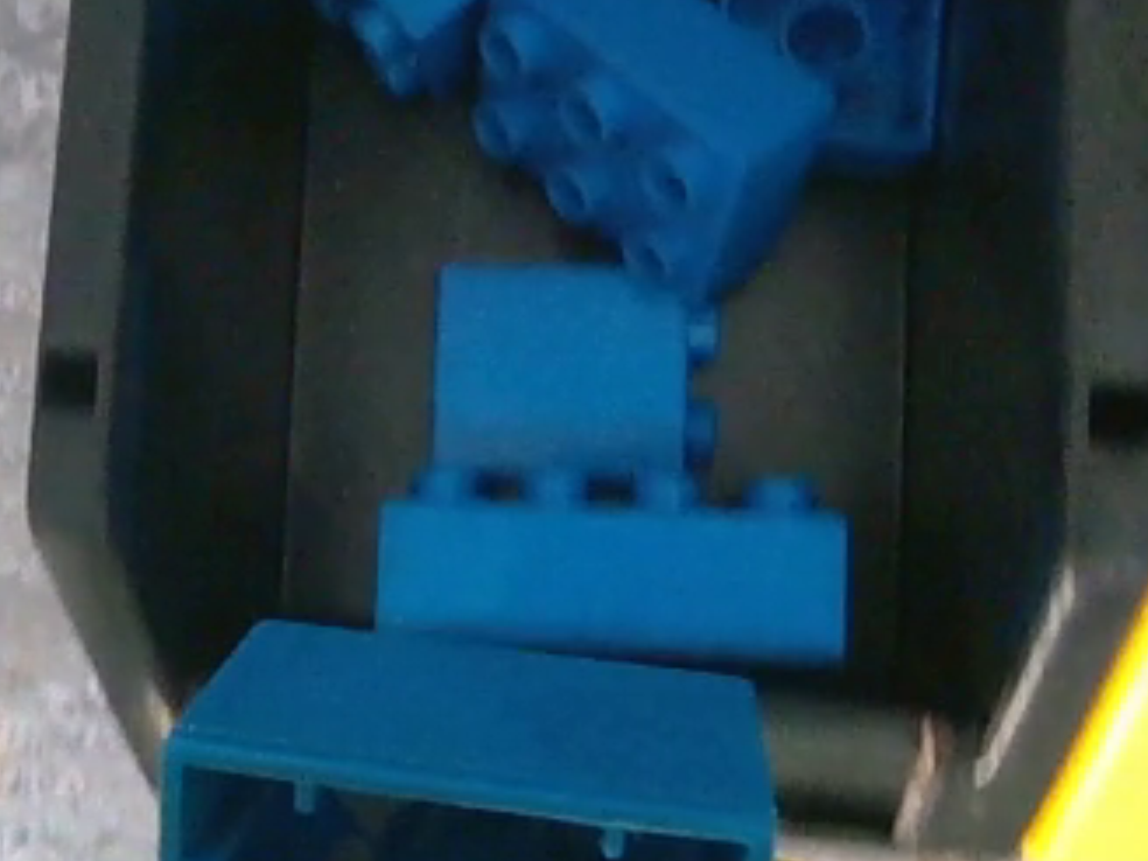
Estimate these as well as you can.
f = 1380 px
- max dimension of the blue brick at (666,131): 2.1 inches
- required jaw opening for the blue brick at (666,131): 1.4 inches
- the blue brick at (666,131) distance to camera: 7.3 inches
